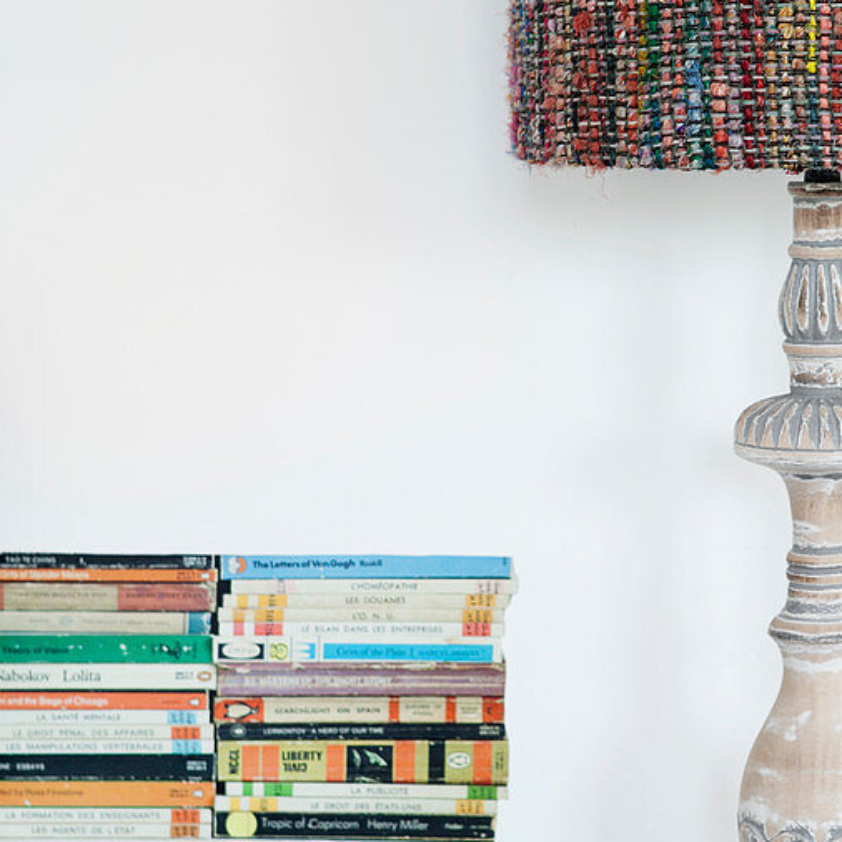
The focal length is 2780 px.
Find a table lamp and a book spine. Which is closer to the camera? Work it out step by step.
Table lamp: pixel (826, 72), depth ≈ 139.7 cm
Book spine: pixel (366, 564), depth ≈ 176.9 cm
Comparison: 139.7 < 176.9
Answer: table lamp
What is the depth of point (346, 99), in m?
1.74
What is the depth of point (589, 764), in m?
1.78
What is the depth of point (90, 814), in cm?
178.2
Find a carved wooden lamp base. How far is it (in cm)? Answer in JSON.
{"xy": [819, 759], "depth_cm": 159.9}
